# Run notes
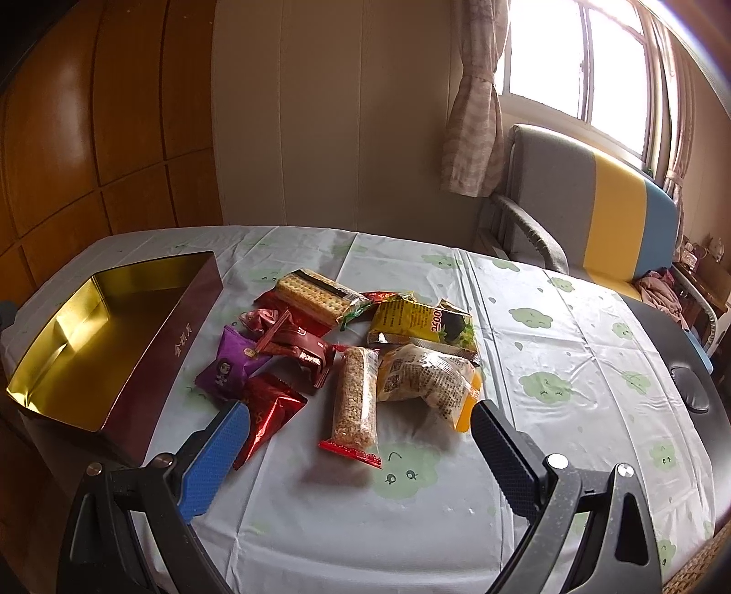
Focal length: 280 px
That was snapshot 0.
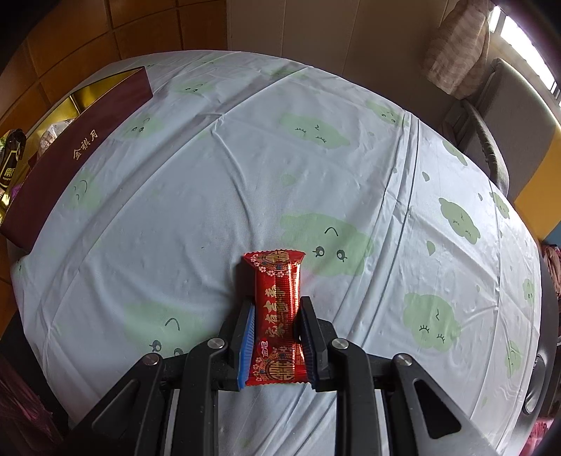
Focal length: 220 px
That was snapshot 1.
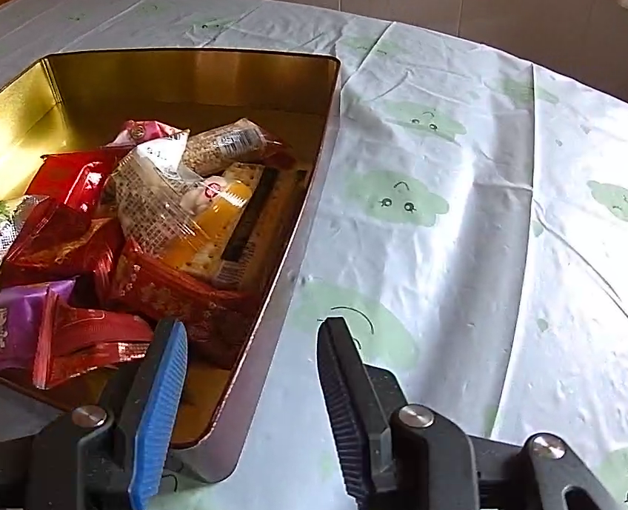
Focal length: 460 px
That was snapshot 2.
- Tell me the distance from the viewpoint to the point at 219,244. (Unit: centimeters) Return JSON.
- {"result_cm": 22.7}
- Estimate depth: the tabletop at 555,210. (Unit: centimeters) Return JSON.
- {"result_cm": 28.2}
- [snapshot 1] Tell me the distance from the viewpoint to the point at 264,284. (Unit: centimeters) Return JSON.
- {"result_cm": 11.4}
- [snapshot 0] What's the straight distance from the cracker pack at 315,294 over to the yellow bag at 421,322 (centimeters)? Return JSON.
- {"result_cm": 10.8}
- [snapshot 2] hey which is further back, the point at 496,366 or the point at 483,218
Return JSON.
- {"result": "point at 483,218"}
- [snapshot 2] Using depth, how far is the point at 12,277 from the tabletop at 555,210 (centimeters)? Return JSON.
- {"result_cm": 34.2}
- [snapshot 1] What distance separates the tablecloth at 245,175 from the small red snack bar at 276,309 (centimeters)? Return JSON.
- {"result_cm": 10.2}
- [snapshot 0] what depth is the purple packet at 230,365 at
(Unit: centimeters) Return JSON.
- {"result_cm": 21.6}
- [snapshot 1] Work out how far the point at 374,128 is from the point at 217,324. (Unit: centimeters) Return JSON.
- {"result_cm": 24.9}
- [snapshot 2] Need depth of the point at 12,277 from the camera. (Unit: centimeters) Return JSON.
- {"result_cm": 21.0}
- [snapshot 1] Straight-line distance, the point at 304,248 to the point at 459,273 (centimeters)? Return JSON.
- {"result_cm": 15.0}
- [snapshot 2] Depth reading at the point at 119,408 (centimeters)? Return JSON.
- {"result_cm": 7.9}
